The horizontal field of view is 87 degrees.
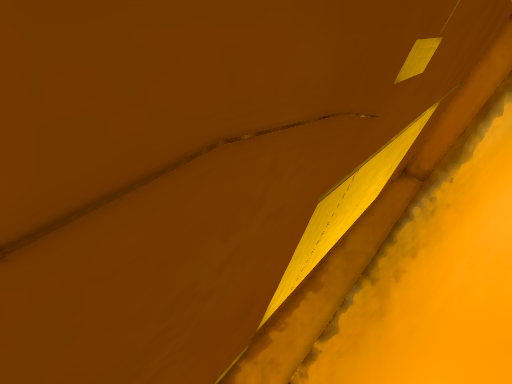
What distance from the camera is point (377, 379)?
0.804 feet

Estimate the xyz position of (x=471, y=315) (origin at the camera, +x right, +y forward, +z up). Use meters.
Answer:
(0.140, 0.174, -0.080)

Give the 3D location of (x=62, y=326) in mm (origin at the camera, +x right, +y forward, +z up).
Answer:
(-136, 188, -95)

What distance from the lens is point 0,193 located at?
0.370ft

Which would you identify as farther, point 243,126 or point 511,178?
point 511,178

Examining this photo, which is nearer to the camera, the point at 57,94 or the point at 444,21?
the point at 57,94

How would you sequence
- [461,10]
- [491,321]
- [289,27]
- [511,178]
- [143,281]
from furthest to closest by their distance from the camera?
[461,10], [511,178], [143,281], [289,27], [491,321]

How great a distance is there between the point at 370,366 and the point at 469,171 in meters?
0.482

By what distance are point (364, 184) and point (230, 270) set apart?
755 mm

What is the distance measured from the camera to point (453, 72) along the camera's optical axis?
112.1 cm

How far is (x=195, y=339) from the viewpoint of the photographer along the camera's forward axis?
0.459m

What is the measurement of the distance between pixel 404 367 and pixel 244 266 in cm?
26.2

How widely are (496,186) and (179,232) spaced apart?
14.27 inches

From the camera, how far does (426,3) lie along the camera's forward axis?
1.253ft

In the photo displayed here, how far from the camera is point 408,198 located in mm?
2223

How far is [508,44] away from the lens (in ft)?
5.859

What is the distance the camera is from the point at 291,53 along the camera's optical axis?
21.0 cm

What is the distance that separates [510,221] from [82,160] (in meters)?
0.306

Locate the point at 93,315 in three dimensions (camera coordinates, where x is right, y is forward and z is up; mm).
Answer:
(-126, 208, -96)

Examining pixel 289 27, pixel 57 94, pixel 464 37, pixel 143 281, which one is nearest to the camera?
pixel 57 94

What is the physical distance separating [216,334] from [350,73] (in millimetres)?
534

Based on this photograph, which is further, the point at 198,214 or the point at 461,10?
the point at 461,10

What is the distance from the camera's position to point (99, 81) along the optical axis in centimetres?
11.7
